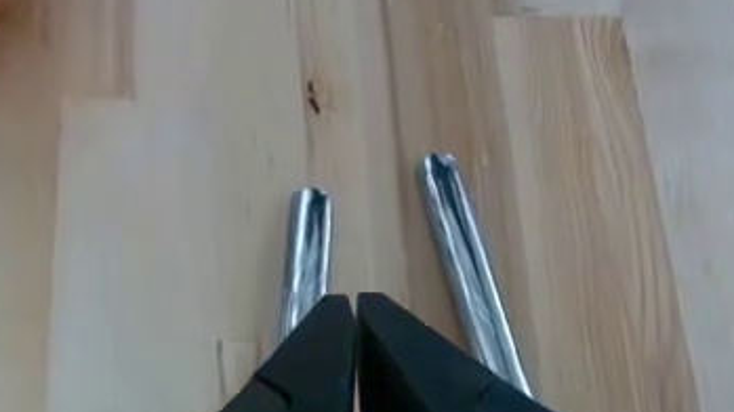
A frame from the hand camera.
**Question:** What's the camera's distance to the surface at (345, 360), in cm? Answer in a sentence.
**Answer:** The estimated depth of the surface at (345, 360) from the camera is 8.0 cm.

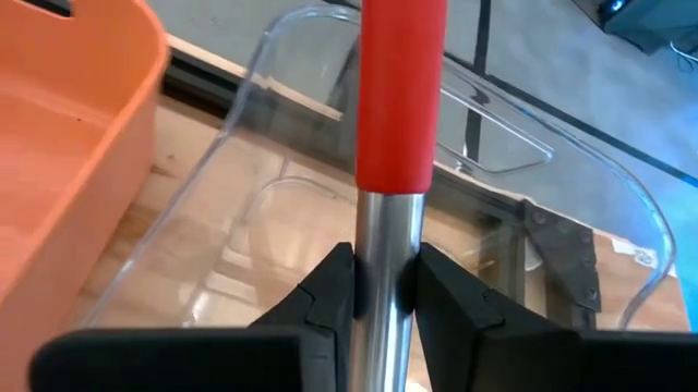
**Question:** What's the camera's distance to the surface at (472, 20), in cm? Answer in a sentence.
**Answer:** The estimated depth of the surface at (472, 20) from the camera is 194.7 cm.

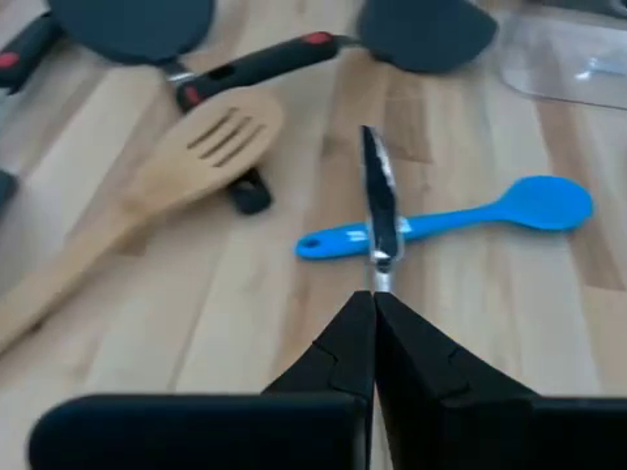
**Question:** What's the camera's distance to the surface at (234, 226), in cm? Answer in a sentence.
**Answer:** The estimated depth of the surface at (234, 226) from the camera is 26.4 cm.

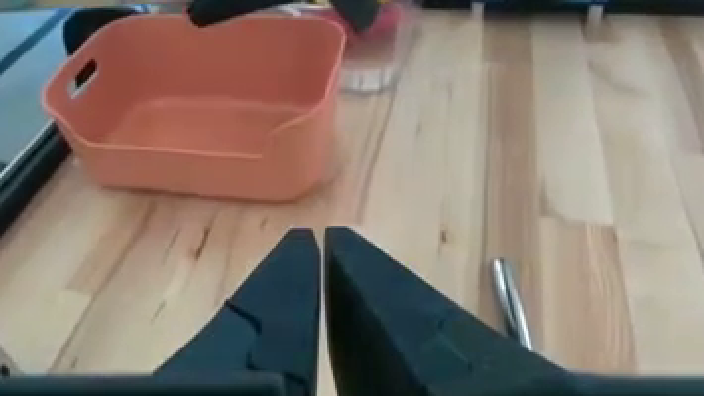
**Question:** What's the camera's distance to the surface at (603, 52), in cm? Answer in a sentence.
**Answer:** The estimated depth of the surface at (603, 52) from the camera is 58.3 cm.

